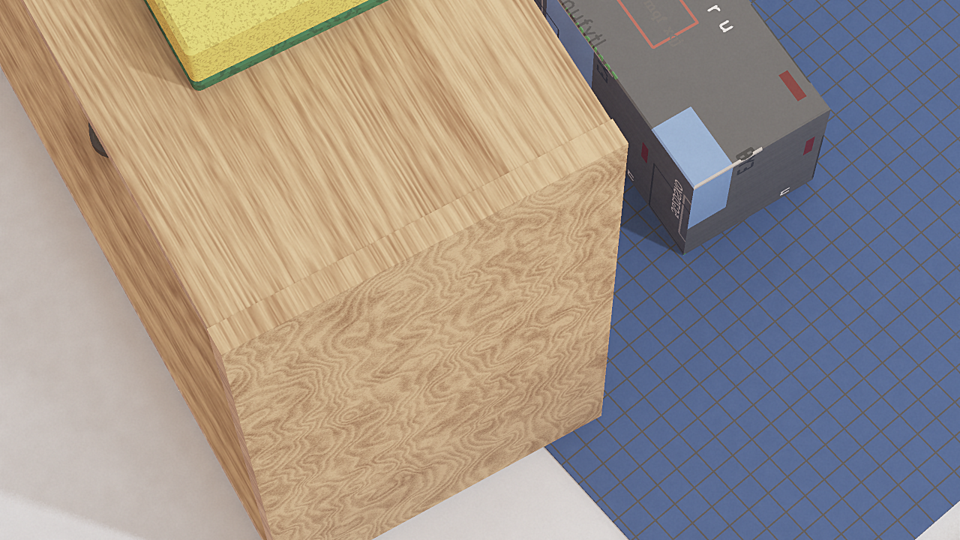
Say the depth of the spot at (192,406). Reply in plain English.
45.6 inches or so.
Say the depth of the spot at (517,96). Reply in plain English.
36.1 inches or so.
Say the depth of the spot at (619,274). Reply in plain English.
46.9 inches or so.
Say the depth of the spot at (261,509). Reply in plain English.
41.5 inches or so.
